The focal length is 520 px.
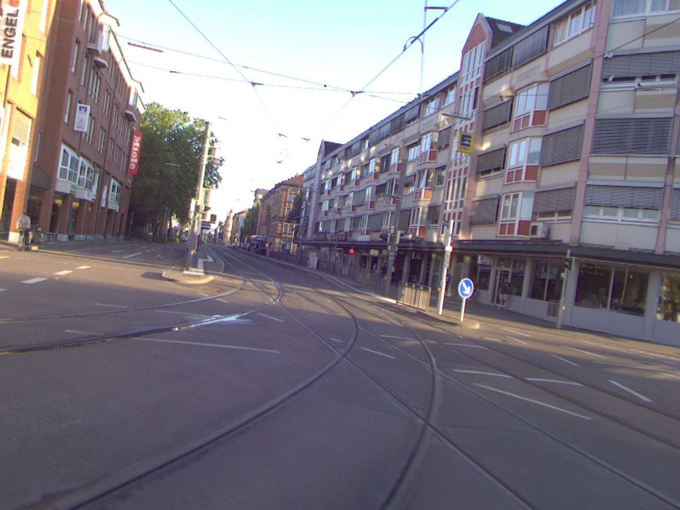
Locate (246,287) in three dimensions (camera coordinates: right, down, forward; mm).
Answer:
(-3561, 1166, 19292)

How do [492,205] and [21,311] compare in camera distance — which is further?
[492,205]

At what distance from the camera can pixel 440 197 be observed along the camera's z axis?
4128cm

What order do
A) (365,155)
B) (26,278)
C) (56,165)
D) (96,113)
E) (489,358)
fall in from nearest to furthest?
(489,358) < (26,278) < (56,165) < (96,113) < (365,155)

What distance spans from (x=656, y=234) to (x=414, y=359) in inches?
790

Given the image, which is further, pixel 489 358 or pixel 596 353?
pixel 596 353

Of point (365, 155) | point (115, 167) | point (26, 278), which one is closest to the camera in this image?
point (26, 278)

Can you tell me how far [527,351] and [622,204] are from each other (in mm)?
15418

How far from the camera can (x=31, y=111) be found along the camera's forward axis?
2534 centimetres

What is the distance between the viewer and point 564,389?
8.76m

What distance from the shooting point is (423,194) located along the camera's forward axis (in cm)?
4343

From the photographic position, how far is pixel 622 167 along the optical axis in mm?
25256

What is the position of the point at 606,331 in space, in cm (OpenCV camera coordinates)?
(1227, 340, 2580)

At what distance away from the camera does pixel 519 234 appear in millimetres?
30490

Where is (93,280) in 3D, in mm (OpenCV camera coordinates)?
(-6932, 683, 13791)

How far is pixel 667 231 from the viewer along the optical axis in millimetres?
24547

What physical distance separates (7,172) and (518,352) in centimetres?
2416

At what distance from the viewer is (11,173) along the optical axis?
24450mm

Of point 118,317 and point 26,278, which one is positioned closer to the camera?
point 118,317

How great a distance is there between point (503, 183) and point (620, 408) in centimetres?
2685

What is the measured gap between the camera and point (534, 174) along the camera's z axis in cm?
3034

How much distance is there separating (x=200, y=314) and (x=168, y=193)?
215 feet

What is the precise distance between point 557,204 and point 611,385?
773 inches
